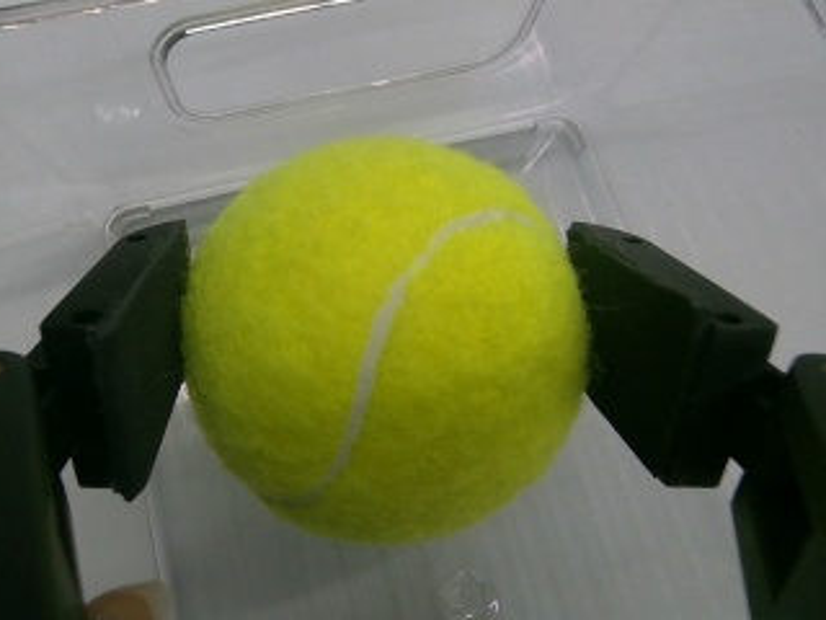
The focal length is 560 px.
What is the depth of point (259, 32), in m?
0.189
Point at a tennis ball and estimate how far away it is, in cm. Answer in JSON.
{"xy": [388, 326], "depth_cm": 7.7}
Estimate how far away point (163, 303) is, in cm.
9.2
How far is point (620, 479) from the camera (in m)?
0.150
